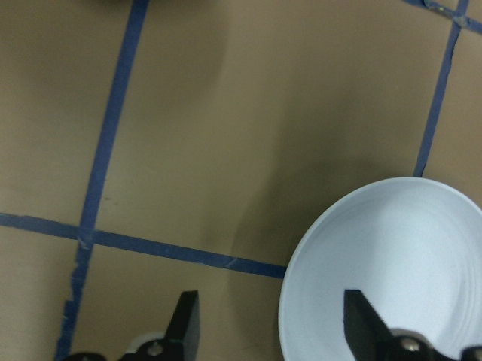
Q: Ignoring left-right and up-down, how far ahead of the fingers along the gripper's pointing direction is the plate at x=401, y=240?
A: 5.1 in
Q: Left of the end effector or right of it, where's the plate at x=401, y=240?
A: Right
